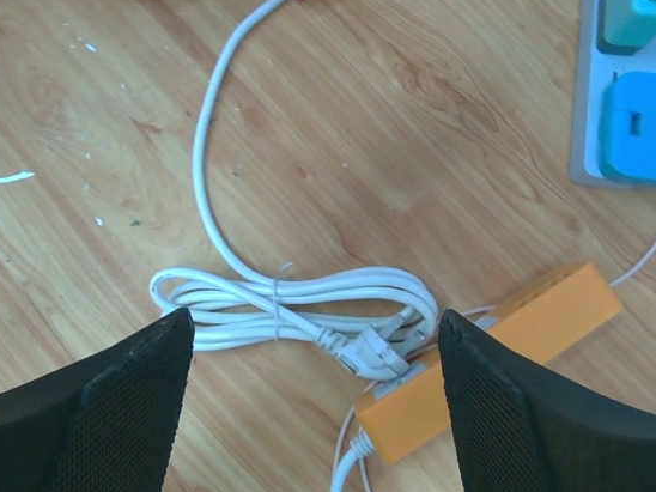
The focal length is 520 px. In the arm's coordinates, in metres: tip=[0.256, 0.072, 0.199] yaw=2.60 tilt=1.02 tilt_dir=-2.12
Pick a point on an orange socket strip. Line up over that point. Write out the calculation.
Orange socket strip: at (546, 317)
Where the gripper would land: (323, 325)
Offset right in the picture ≈ 0.121 m
Offset up in the picture ≈ 0.004 m
Picture right, in the arm's axes = (cos(yaw), sin(yaw)) = (cos(2.60), sin(2.60)) = (-0.857, 0.516)
Picture up, in the arm's axes = (-sin(yaw), cos(yaw)) = (-0.516, -0.857)
Move = offset right * picture right + offset up * picture up = 0.121 * (-0.857, 0.516) + 0.004 * (-0.516, -0.857) = (-0.106, 0.059) m
Target = tip + move = (0.256, 0.072) + (-0.106, 0.059) = (0.150, 0.131) m
Length of the move = sqrt((-0.106)^2 + 0.059^2) = 0.121 m
Lined up before the move (within 0.02 m)? 0.121 >= 0.02, so no
